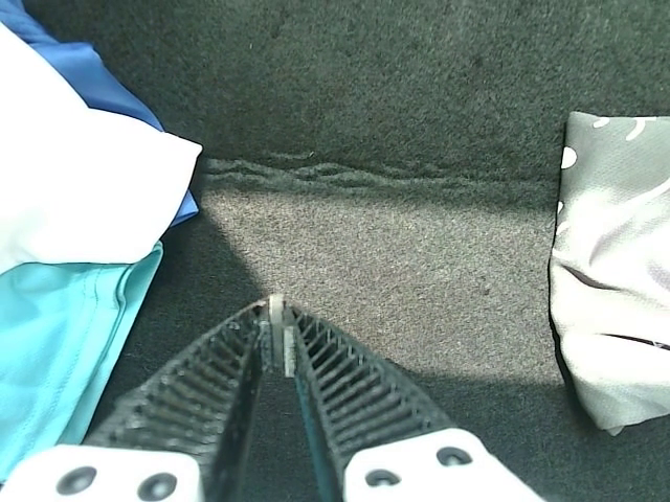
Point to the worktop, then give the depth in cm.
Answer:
(398, 252), 23.7 cm

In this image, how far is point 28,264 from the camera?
8.39 inches

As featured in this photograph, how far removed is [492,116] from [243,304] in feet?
0.499

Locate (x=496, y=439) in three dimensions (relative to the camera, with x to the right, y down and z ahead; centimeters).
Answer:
(9.0, 10.3, 25.1)

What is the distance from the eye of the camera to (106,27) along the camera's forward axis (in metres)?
0.220

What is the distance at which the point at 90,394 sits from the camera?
0.779ft

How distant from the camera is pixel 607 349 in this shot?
9.25 inches

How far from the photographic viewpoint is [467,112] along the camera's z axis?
0.224m

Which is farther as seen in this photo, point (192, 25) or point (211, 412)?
point (192, 25)

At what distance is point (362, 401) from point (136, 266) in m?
0.157

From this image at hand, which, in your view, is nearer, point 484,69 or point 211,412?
point 211,412

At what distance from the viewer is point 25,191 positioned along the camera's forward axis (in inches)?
7.60

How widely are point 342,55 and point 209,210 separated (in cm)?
9.7

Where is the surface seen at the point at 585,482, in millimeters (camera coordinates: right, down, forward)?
(139, 127, 254)

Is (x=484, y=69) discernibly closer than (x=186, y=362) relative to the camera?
No

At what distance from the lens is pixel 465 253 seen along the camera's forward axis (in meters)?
0.236

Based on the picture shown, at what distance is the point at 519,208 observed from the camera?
0.232 m
